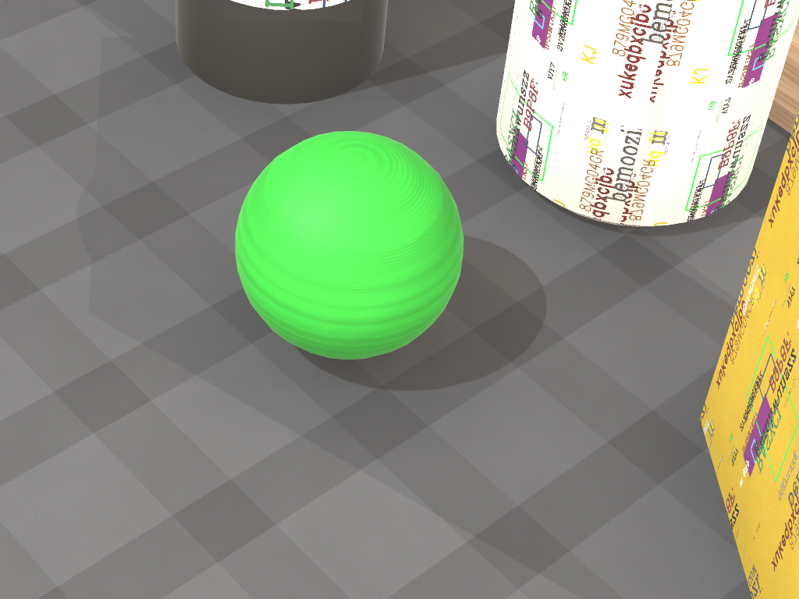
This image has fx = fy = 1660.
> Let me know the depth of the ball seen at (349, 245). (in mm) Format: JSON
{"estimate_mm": 452}
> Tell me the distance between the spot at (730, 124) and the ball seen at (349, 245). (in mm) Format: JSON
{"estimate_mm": 142}
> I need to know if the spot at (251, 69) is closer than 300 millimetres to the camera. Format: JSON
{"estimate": false}
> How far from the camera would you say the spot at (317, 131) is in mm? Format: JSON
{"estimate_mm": 573}
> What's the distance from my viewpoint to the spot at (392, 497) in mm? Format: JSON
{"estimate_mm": 463}
